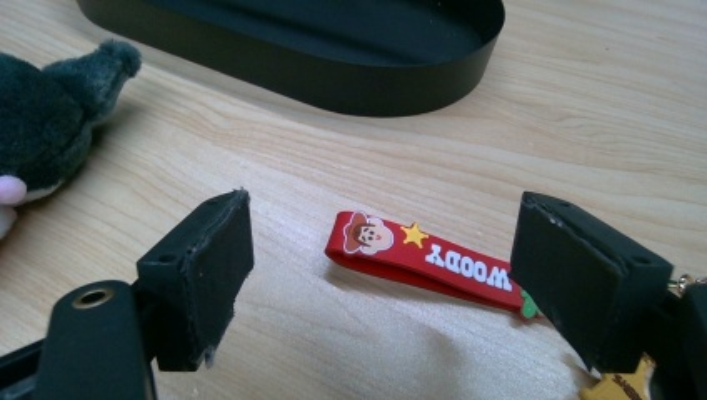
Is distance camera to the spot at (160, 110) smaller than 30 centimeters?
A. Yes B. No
A.

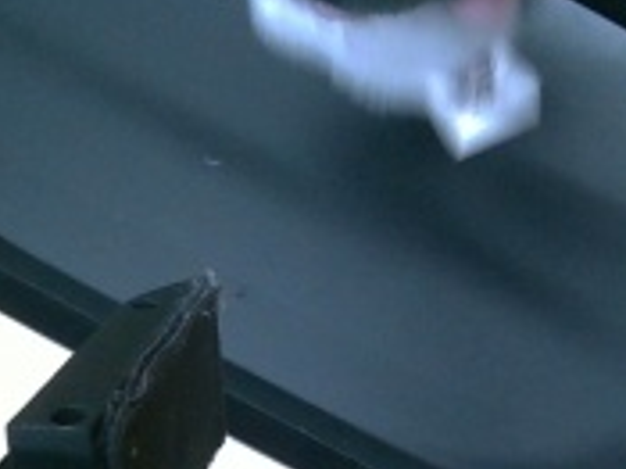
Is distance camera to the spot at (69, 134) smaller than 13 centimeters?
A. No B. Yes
A.

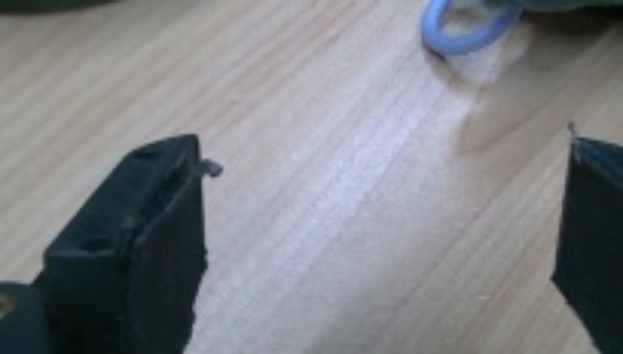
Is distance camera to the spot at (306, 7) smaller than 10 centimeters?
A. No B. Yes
A.

